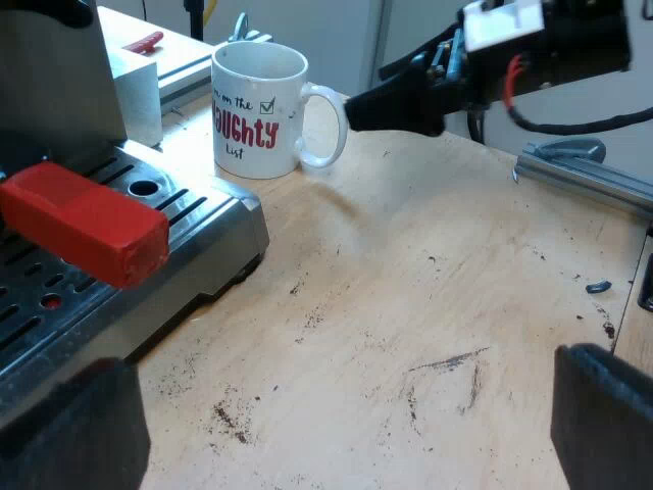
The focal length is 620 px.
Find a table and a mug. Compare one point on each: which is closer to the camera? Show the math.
Table: at (429, 306), depth ~ 45.0 cm
Mug: at (255, 112), depth ~ 51.4 cm
Depths: 45.0 < 51.4
Closer to the camera: table
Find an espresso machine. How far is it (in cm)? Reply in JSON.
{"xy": [56, 87], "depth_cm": 38.9}
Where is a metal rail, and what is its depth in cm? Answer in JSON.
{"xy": [587, 174], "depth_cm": 60.2}
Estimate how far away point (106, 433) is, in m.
0.10
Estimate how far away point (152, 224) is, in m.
0.18
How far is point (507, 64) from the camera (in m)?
0.39
